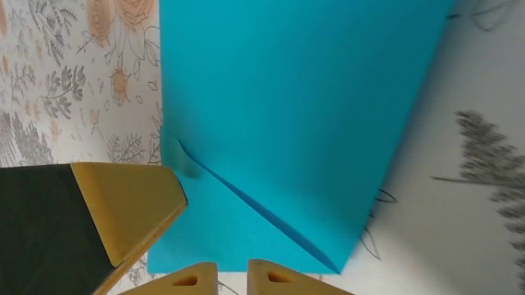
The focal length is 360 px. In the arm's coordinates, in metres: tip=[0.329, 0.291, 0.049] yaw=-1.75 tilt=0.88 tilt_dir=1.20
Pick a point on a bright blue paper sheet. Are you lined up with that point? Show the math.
Bright blue paper sheet: pixel (300, 32)
Where the gripper would land if lowered vertically: (311, 235)
Error right in the image ≈ -0.008 m
Error up in the image ≈ 0.061 m
Image right, in the arm's axes = (cos(yaw), sin(yaw)) = (cos(-1.75), sin(-1.75)) = (-0.178, -0.984)
Image up, in the arm's axes = (-sin(yaw), cos(yaw)) = (0.984, -0.178)
Move = error right × image right + error up × image up = -0.008 × (-0.178, -0.984) + 0.061 × (0.984, -0.178) = (0.061, -0.003) m
New position = tip + move = (0.329, 0.291) + (0.061, -0.003) = (0.390, 0.288) m
Distance to move = √(0.061² + (-0.003)²) = 0.061 m
Lined up (within 0.02 m)? 0.061 ≥ 0.02, so no
